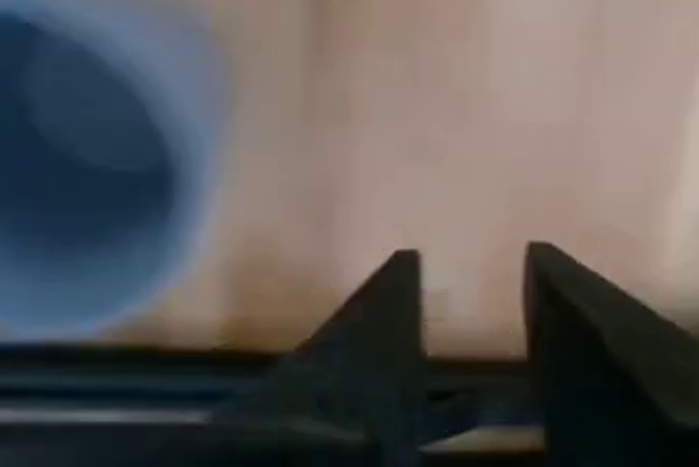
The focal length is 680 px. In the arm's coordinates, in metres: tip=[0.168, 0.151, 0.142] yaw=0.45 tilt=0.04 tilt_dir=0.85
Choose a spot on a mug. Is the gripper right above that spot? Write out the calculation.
Mug: at (11, 104)
Spot straight below the gripper: (423, 73)
Error right in the picture ≈ -0.146 m
Error up in the picture ≈ -0.006 m
Picture right, in the arm's axes = (cos(yaw), sin(yaw)) = (cos(0.45), sin(0.45)) = (0.900, 0.435)
Picture up, in the arm's axes = (-sin(yaw), cos(yaw)) = (-0.435, 0.900)
Move = error right × picture right + error up × picture up = -0.146 × (0.900, 0.435) + (-0.006) × (-0.435, 0.900) = (-0.129, -0.069) m
Goal = tip + move = (0.168, 0.151) + (-0.129, -0.069) = (0.039, 0.082) m
Length of the move = √((-0.129)² + (-0.069)²) = 0.146 m
Lined up (within 0.02 m)? 0.146 ≥ 0.02, so no
